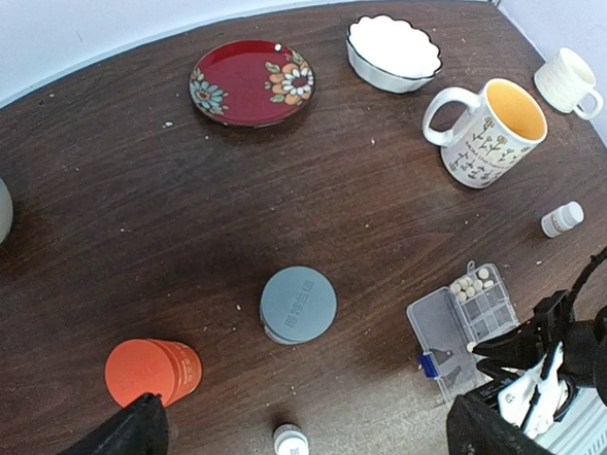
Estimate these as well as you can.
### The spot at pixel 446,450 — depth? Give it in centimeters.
29.6 cm

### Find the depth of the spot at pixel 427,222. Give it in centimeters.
38.4 cm

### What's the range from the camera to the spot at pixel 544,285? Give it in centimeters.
37.6 cm

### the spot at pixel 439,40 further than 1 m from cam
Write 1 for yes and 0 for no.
0

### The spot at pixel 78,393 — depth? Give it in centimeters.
27.5 cm

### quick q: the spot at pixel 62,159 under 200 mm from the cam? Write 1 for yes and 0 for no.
0

